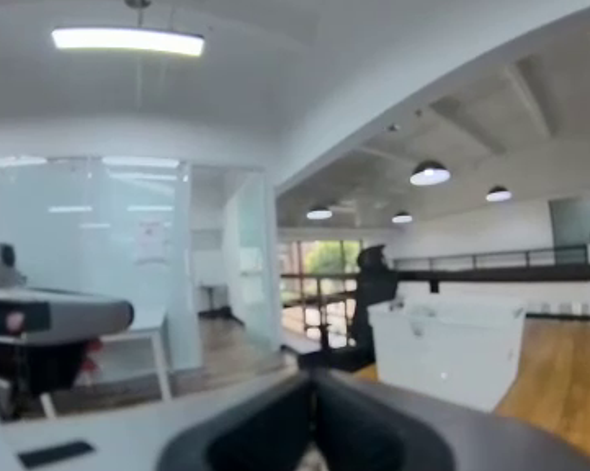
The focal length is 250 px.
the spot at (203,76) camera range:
2.93 m
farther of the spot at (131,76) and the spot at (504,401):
the spot at (131,76)
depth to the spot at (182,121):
2.78 m
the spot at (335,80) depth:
2.14 m
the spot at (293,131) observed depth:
2.89 m
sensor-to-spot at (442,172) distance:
2.93 m
